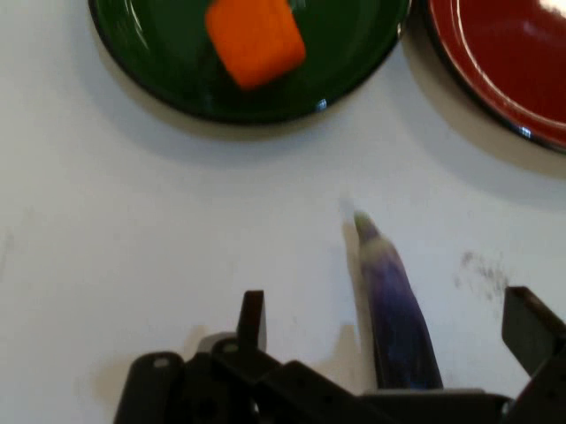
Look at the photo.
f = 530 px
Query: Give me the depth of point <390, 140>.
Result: 0.376 meters.
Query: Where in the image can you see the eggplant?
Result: <396, 313>
